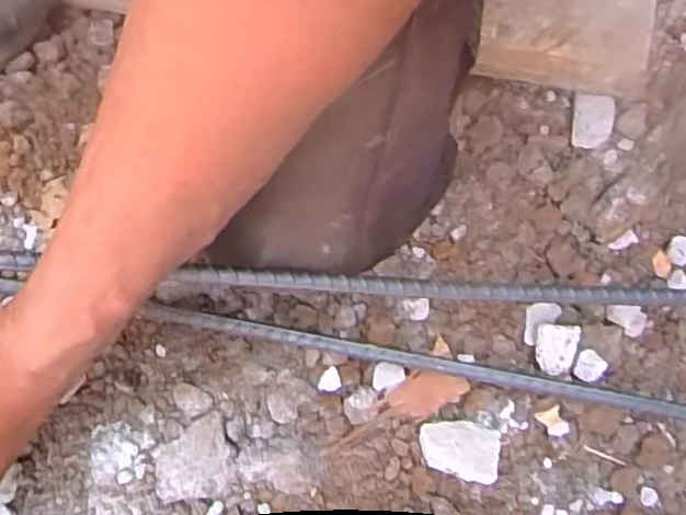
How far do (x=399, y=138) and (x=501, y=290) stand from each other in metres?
0.10

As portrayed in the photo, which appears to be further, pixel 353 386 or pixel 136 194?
pixel 353 386

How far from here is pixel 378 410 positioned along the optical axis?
461 millimetres

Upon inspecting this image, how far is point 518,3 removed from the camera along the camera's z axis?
1.672ft

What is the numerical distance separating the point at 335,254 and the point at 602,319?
203 mm

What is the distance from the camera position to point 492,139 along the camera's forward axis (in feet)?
1.70

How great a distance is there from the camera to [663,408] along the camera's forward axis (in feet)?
1.43

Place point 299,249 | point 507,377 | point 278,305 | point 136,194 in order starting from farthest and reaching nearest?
point 278,305 > point 507,377 > point 299,249 > point 136,194

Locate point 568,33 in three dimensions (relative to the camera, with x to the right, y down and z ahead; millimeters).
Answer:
(157, -156, 503)

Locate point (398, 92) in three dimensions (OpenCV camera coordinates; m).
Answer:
(0.027, -0.081, 0.353)

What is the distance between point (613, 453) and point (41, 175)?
421 millimetres

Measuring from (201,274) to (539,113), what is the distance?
0.950ft

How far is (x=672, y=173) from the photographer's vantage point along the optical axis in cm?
51.5

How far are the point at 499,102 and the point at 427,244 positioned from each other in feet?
0.40

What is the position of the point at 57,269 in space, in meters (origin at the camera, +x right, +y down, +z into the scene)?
(-0.121, 0.005, 0.305)

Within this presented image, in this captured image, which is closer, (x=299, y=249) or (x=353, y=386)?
(x=299, y=249)

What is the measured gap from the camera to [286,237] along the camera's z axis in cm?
38.4

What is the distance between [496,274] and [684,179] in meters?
0.15

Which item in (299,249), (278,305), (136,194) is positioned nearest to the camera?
(136,194)

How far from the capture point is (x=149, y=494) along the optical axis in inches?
16.88

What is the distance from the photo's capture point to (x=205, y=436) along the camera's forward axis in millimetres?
439

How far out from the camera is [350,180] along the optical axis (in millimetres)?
372

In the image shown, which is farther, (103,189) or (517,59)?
(517,59)
